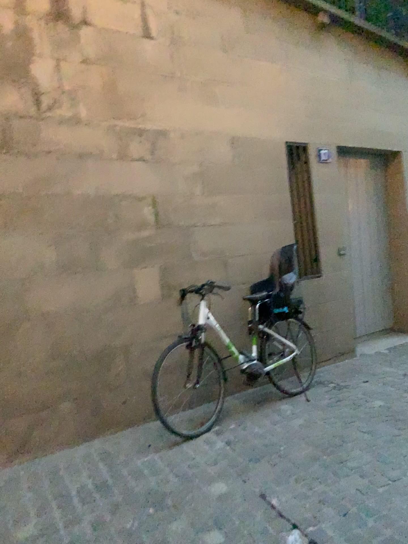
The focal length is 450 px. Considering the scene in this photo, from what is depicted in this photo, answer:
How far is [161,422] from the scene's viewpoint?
3352mm

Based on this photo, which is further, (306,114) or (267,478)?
(306,114)

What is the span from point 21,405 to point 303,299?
116 inches

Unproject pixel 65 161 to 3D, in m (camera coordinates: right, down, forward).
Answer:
(-1.00, -0.76, 3.26)

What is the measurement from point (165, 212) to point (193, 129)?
2.71 feet

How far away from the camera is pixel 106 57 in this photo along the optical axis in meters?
3.50

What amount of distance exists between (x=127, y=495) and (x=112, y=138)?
2.50m

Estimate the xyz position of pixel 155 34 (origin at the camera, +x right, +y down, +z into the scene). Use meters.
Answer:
(-0.41, -1.96, 3.80)

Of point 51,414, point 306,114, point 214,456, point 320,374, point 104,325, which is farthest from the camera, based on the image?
point 306,114

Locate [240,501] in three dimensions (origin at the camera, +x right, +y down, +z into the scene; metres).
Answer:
(0.20, 1.25, 2.38)

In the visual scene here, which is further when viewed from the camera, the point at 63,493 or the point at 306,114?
the point at 306,114

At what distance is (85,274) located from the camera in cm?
330

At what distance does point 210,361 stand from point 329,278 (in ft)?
5.93

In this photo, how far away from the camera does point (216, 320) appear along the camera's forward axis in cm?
397

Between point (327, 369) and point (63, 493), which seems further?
point (327, 369)

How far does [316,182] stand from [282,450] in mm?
2984

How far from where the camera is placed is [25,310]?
3027 millimetres

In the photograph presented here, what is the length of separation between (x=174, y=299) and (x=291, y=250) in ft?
4.56

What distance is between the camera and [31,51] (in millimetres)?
3158

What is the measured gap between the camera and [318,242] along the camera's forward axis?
488 centimetres

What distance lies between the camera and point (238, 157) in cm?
427

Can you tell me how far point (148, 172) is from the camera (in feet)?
12.1

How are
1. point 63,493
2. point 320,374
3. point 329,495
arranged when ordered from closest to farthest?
1. point 329,495
2. point 63,493
3. point 320,374
